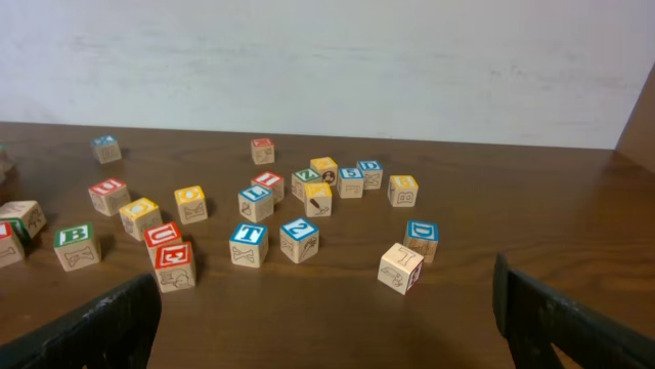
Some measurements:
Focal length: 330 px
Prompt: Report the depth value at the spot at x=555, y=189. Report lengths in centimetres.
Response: 50.1

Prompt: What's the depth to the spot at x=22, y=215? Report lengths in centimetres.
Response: 33.5

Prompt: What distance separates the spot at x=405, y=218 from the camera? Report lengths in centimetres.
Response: 41.6

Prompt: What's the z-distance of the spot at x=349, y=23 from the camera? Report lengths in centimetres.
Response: 53.1

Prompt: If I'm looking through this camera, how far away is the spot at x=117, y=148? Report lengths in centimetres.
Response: 50.0

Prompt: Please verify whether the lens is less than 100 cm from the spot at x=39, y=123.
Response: Yes.

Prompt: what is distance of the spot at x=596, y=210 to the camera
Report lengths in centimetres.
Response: 45.3

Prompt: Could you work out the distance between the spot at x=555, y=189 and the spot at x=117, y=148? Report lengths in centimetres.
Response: 66.8

